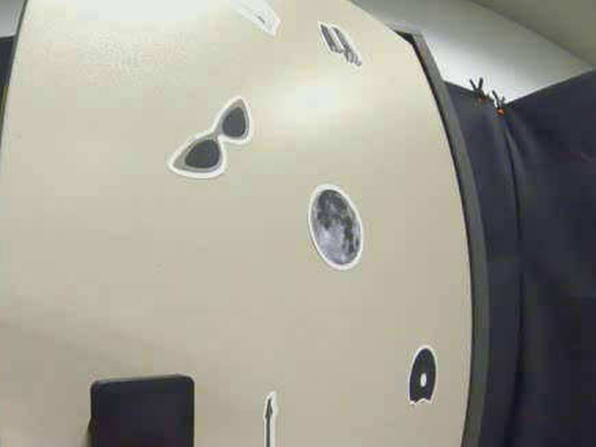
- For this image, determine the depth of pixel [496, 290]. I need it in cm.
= 100.2
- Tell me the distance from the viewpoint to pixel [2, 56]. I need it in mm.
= 705
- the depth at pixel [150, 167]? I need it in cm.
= 14.3
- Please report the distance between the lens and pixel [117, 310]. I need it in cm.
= 12.3
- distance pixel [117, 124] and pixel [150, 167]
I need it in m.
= 0.021
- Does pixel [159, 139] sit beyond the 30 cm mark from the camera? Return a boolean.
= False
